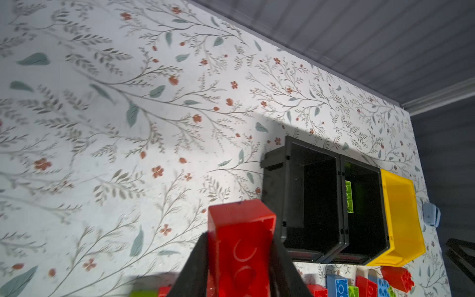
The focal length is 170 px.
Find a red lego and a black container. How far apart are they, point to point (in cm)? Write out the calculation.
Red lego: at (396, 275), depth ~ 36.0 cm
Black container: at (302, 189), depth ~ 34.4 cm
Gap across the image ~ 27.7 cm
Depth gap = 36.0 - 34.4 = 1.6 cm
Distance = sqrt(gap across the image**2 + depth gap**2) = sqrt(27.7**2 + 1.6**2) = 27.7 cm
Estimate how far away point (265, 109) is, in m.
0.36
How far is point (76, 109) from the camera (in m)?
0.23
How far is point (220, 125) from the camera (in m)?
0.31
